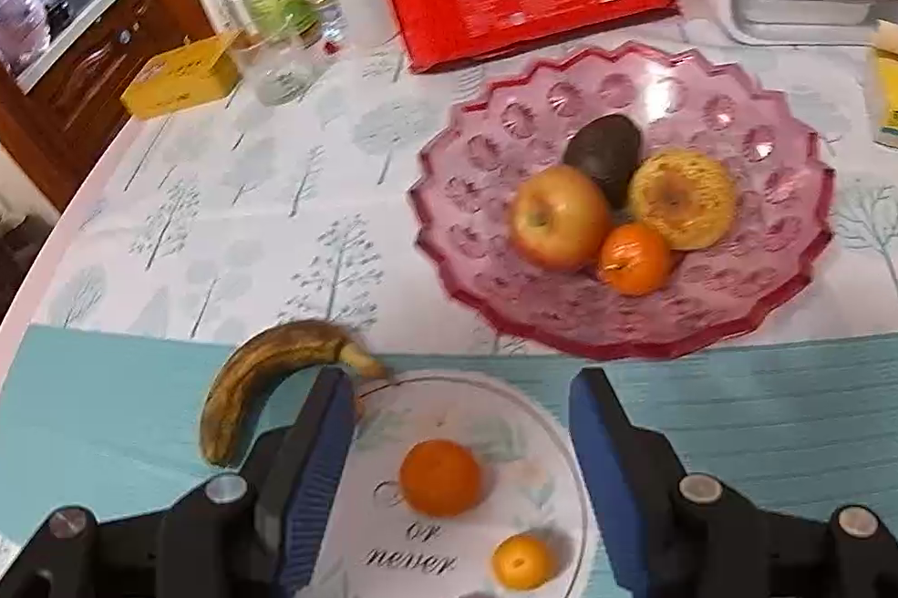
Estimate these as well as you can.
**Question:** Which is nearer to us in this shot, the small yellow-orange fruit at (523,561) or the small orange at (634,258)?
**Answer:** the small yellow-orange fruit

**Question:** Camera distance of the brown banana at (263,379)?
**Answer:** about 36.0 centimetres

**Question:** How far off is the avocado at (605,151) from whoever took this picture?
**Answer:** about 37.1 centimetres

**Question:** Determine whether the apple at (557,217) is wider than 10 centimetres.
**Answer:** nope

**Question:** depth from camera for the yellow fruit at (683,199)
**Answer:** about 32.7 centimetres

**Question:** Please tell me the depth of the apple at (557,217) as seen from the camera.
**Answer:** about 32.7 centimetres

